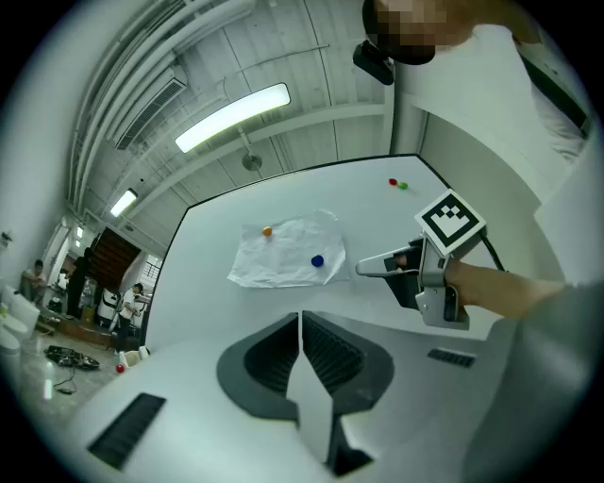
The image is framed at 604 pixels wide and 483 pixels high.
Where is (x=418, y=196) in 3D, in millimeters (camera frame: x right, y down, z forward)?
(375, -141, 369)

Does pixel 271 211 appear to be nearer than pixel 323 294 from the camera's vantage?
No

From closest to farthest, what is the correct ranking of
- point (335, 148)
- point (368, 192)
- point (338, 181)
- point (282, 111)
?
point (368, 192) → point (338, 181) → point (282, 111) → point (335, 148)

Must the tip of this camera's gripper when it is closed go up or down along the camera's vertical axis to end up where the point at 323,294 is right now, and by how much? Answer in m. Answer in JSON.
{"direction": "down", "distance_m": 0.062}

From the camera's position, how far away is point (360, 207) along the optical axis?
39.9cm

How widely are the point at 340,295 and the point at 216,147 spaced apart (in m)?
1.89

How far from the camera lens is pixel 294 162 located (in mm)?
1692

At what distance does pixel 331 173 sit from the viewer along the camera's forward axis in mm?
523

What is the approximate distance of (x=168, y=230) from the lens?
2427 mm

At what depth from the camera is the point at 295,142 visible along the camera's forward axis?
4.868ft

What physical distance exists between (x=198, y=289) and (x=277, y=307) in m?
0.28

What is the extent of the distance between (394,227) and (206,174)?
2.21 m

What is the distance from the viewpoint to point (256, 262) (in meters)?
0.37

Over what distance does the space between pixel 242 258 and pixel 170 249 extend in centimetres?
46.6

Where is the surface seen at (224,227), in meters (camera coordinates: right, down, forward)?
(-0.289, -0.048, 0.494)

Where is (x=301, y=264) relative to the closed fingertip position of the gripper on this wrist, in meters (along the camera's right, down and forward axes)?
(-0.007, 0.005, 0.230)

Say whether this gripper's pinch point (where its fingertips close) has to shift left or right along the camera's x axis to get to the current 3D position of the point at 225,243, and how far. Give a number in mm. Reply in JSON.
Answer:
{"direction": "left", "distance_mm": 265}

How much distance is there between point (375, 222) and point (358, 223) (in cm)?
4.7

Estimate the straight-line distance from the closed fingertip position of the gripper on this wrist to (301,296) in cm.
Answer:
20.0

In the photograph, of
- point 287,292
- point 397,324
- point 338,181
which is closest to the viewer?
point 397,324

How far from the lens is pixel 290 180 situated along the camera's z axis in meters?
0.56

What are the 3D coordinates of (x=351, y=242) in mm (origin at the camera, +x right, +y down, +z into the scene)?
(125, 6, 344)

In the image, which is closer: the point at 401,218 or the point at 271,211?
the point at 401,218

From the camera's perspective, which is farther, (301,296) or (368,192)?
(368,192)

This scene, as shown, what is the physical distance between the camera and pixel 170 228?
240.0cm

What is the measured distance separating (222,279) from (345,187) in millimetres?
491

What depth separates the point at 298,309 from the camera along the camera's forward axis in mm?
282
